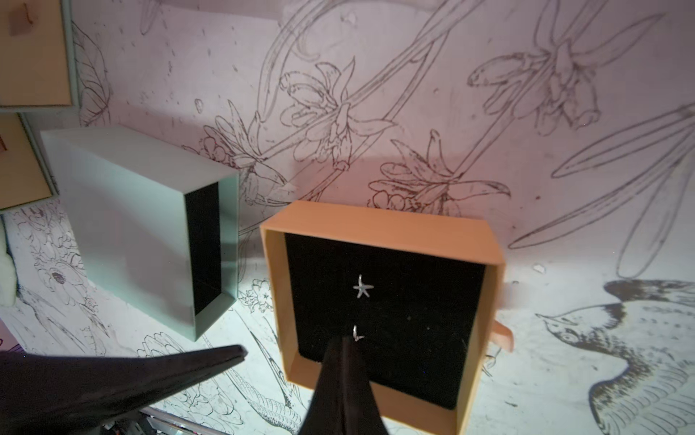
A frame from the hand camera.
To line the gripper up with the tan tray seen at 376,226 in its own frame, it must move 4.0 cm up.
Only counting the approach direction, the tan tray seen at 376,226 is forward of the fingertip plane by 2.1 cm.
Measured left/right from the fingertips, the tan tray seen at 376,226 sits 1.3 cm right.
